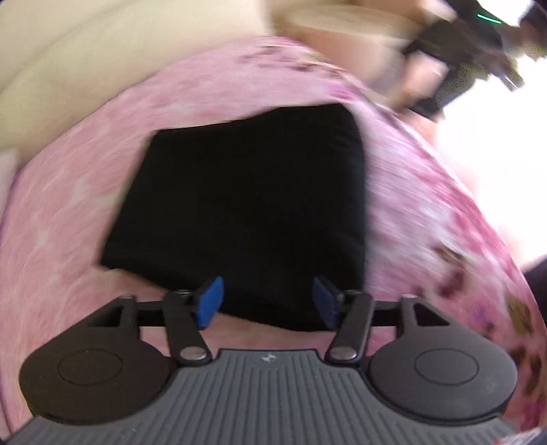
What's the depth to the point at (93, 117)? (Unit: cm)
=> 55 cm.
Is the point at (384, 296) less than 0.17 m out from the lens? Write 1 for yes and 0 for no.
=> 0
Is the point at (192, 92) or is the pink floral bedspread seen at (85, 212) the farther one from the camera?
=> The point at (192, 92).
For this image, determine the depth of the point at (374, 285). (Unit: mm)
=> 235 mm.
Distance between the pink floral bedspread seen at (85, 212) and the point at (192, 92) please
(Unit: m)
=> 0.32 m.
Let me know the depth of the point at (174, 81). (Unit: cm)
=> 53 cm.
